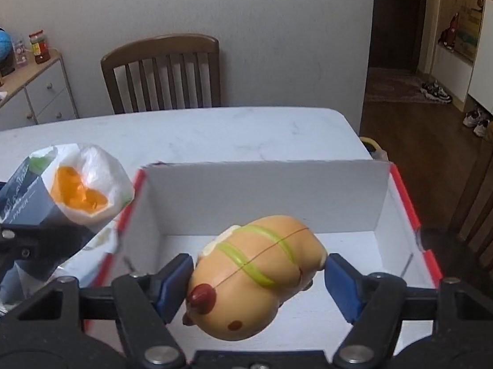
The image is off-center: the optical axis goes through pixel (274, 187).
Q1. x, y, z in mm of the tan toy relative to the camera (x right, y up, z backward)?
A1. (-1, -31, -127)

